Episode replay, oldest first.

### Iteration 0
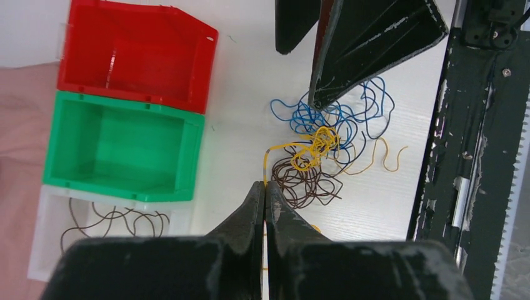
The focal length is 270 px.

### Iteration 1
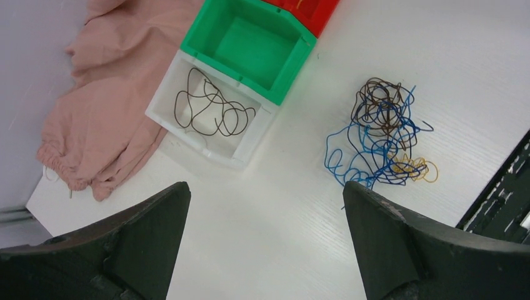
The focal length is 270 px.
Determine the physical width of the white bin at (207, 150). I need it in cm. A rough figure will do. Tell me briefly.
It's about 12 centimeters across.
